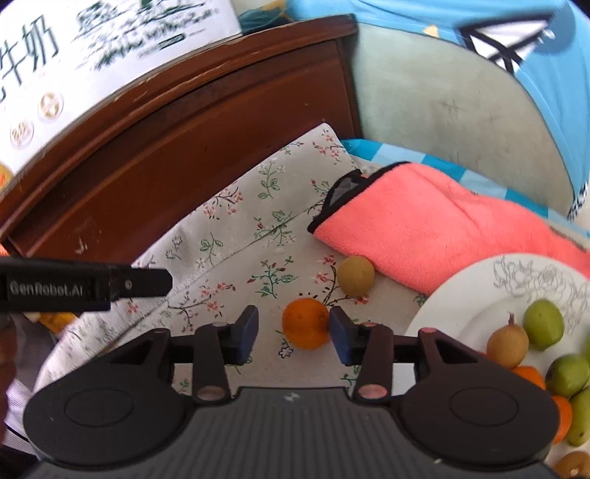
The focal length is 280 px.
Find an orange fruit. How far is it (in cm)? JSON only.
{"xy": [304, 315], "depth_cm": 14.0}
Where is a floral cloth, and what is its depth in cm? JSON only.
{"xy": [244, 248], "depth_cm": 26.4}
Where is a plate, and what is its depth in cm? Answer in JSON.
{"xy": [476, 301], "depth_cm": 14.7}
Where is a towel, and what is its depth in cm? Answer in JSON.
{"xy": [420, 227], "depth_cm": 18.8}
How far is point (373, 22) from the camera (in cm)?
23.4
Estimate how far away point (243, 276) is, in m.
0.236
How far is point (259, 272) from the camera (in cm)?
23.5
